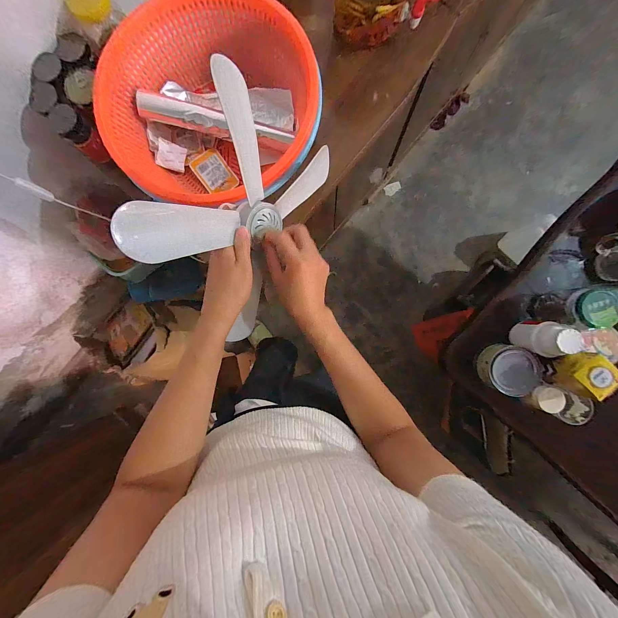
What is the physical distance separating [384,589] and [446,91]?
1.62 m

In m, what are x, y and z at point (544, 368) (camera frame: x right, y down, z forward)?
(0.462, 0.117, 0.522)

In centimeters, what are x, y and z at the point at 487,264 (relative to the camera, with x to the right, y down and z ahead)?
(79.9, -19.8, 119.0)

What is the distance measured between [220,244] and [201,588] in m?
0.31

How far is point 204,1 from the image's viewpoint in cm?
47.3

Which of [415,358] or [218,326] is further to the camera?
[415,358]

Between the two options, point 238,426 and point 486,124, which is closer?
point 238,426

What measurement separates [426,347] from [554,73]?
1404 millimetres

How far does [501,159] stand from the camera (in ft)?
4.30

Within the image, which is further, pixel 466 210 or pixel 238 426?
pixel 466 210

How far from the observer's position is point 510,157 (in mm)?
1301

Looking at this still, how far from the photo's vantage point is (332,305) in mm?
1374

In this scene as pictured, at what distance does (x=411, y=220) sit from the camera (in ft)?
4.55

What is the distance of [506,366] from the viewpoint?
0.54 m

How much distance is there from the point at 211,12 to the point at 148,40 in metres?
0.13

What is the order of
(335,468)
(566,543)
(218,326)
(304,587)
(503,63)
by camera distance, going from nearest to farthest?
(304,587) → (335,468) → (218,326) → (566,543) → (503,63)

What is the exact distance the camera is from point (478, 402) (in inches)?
39.88

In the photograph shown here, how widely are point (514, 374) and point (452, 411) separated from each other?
72.5 cm

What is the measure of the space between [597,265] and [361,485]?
0.73m

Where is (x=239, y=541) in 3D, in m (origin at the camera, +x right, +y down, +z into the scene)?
(-0.049, 0.165, 0.188)

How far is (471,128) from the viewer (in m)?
1.31

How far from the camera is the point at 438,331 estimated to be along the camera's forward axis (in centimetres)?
123.9

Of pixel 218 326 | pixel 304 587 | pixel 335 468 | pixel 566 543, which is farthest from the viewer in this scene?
pixel 566 543
